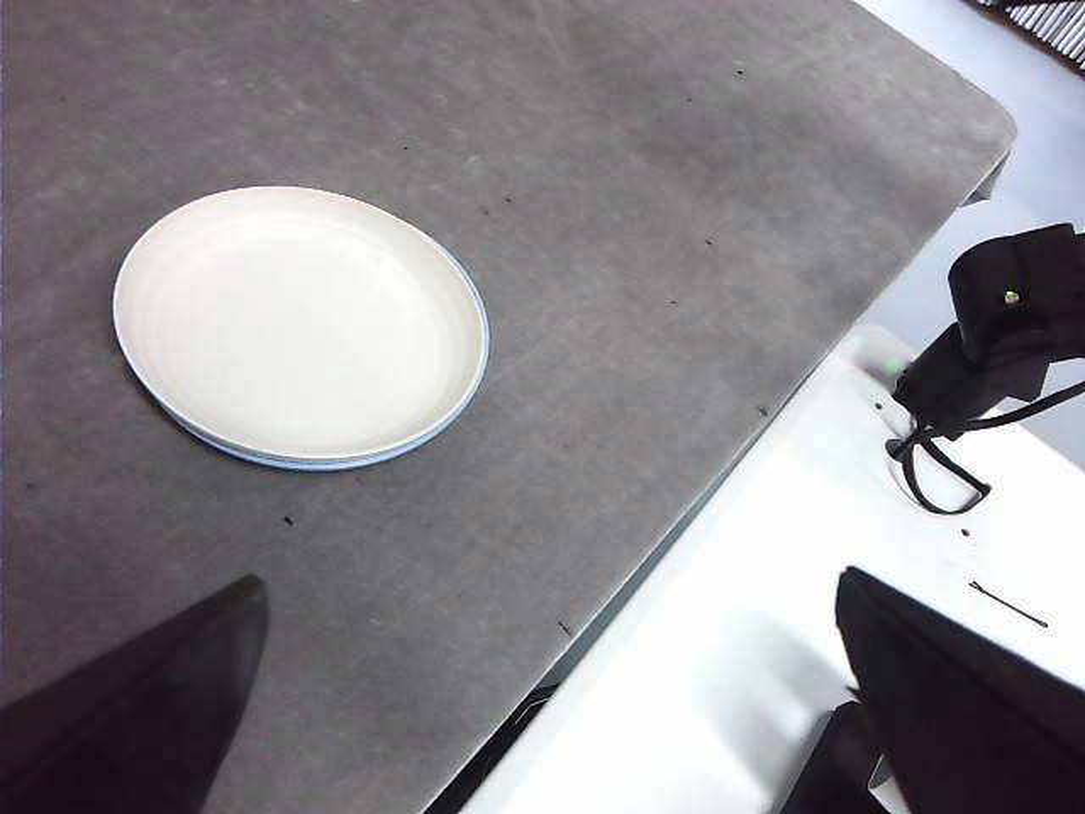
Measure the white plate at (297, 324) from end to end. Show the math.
Physical size ≈ 21.1 cm
Endpoints: (114, 328), (487, 328)
Size in the image = 487 - 114 = 373 px
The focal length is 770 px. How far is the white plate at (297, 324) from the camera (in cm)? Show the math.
Depth = focal length * physical size / size in the image = 770 * 21.1 / 373 = 43.6 cm
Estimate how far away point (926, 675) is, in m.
0.10
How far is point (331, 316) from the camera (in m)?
0.49
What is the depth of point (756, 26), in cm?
85.0
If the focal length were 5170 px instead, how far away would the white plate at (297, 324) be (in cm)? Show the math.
Depth = focal length * physical size / size in the image = 5170 * 21.1 / 373 = 292.5 cm
